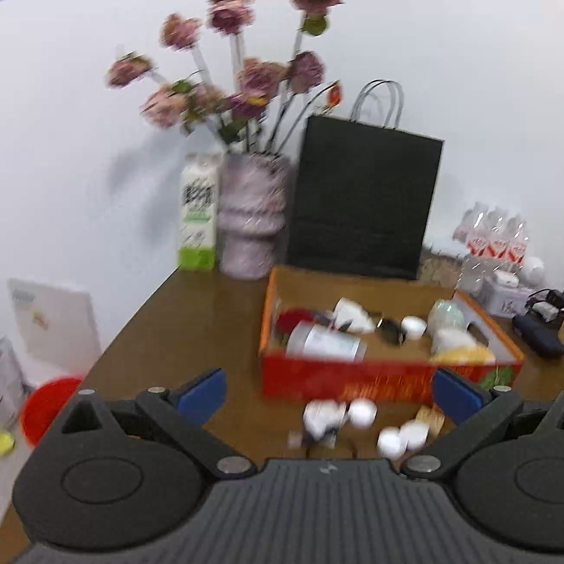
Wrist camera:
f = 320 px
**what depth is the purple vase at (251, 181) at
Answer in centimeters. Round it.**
53 centimeters

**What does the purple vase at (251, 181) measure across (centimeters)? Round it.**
12 centimeters

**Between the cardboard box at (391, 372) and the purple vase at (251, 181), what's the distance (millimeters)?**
397 millimeters

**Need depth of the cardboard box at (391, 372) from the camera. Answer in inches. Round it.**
13 inches

